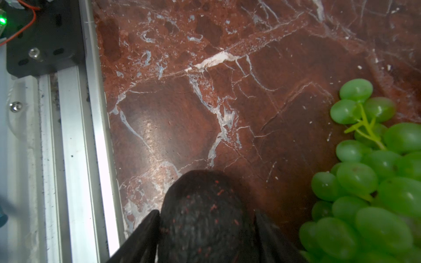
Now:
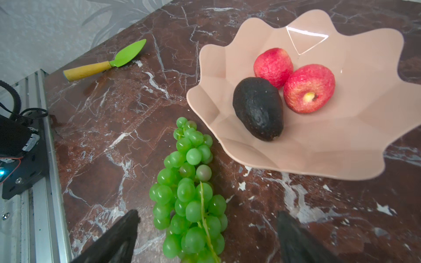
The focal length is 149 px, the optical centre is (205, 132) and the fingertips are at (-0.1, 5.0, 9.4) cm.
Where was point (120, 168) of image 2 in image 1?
[213, 118]
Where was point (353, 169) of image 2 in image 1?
out of view
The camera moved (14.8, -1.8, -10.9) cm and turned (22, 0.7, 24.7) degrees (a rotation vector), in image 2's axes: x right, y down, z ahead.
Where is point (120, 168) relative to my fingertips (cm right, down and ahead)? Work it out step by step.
Match in image 1: (213, 118)
Lens distortion: small
Without the rotation = (213, 118) rotated by (-22, -0.7, -24.7) degrees = (217, 173)
Parallax in x = 217 − 120 = 97 px
Pixels from centre = 217 − 205 = 12 px
Depth = (focal length × move right − pixels from centre × move ahead) ÷ parallax = (149 × 14.8 − 12 × (-10.9)) ÷ 97 = (2205.2 − (-130.8)) ÷ 97 = 2336 ÷ 97 = 24.1 cm
Right of the camera ≈ -13.8 cm
Down from the camera ≈ 5.6 cm
From the fingertips = (right, down, depth) − fingertips = (-13.8, 5.6, 24.1) − (-0.1, 5.0, 9.4) = (-13.7, 0.6, 14.7) cm
Is that point where the fingertips would close? no
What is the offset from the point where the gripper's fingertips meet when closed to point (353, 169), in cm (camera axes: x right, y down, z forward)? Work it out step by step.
Match in image 1: out of view, so can't triangulate
Depth ≈ 12.1 cm
Right of the camera ≈ 12.2 cm
Down from the camera ≈ 2.8 cm
From the fingertips = (right, down, depth) − fingertips = (12.2, 2.8, 12.1) − (-0.1, 5.0, 9.4) = (12.3, -2.2, 2.7) cm
Is that point where the fingertips would close? no
